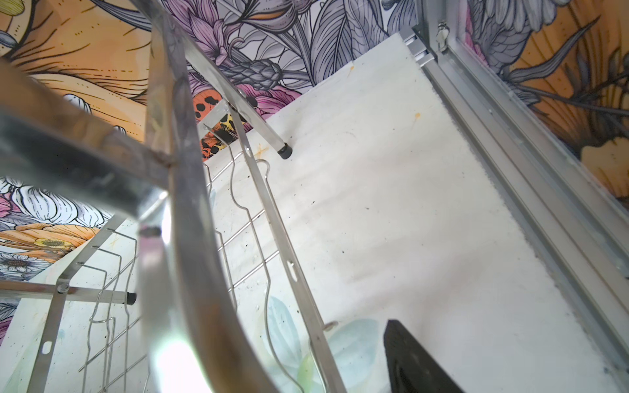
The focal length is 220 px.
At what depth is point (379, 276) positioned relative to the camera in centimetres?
16.7

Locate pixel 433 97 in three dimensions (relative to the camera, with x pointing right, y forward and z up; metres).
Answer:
(0.112, 0.196, 0.093)

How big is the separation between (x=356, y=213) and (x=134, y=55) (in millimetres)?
291

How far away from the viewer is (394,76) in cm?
22.6

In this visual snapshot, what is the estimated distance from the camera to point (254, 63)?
0.27 meters

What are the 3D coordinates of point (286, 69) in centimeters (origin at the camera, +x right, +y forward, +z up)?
(-2.8, 28.6, 16.8)

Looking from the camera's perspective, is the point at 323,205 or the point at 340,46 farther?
the point at 340,46

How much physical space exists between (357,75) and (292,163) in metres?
0.12

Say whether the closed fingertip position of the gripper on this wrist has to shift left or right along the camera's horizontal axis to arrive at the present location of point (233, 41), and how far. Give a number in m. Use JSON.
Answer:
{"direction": "left", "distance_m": 0.084}

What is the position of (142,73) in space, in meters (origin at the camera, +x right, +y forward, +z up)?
(-0.197, 0.261, 0.149)

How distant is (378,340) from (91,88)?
39.6cm

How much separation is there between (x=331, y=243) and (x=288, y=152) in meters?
0.12

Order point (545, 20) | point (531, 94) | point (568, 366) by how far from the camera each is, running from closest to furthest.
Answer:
point (568, 366) < point (545, 20) < point (531, 94)

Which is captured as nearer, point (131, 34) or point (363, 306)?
point (363, 306)

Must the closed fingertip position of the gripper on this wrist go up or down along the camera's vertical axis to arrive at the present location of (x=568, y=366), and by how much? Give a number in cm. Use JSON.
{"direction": "down", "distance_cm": 2.3}

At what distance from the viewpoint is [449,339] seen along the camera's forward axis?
13.4 centimetres

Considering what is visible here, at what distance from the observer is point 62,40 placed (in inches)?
8.85

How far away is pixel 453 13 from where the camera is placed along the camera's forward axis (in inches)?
9.15

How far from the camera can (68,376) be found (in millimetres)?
351

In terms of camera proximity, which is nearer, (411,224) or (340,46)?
(411,224)

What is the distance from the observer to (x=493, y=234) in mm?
141

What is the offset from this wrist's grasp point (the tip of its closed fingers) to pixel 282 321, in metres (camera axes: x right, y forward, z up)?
(-0.021, 0.099, -0.042)

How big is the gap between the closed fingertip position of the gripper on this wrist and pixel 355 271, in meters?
0.09

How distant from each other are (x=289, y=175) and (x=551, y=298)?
0.722 ft

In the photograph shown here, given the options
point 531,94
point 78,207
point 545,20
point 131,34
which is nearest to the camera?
point 545,20

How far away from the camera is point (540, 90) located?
0.585 feet

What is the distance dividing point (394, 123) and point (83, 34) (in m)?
0.32
